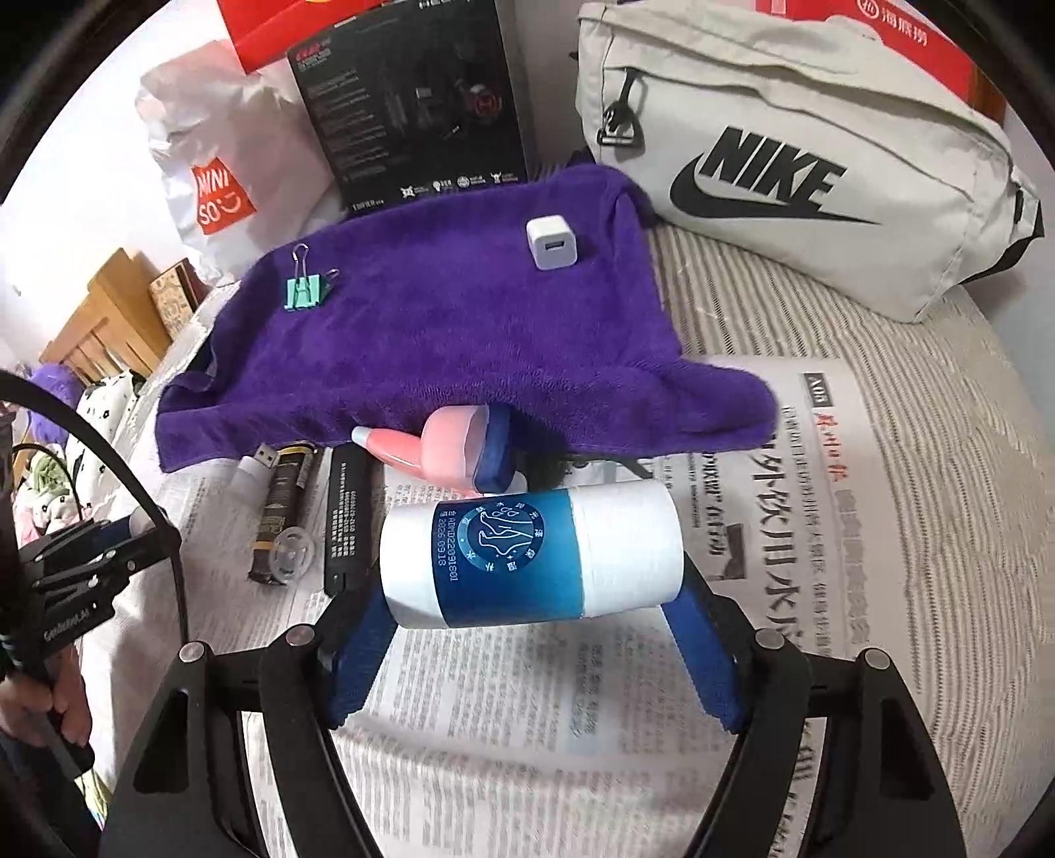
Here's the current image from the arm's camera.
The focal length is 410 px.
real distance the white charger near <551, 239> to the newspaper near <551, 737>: 255 millimetres
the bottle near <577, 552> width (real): 32 millimetres
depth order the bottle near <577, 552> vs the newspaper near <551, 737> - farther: The newspaper
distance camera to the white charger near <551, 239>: 228 millimetres
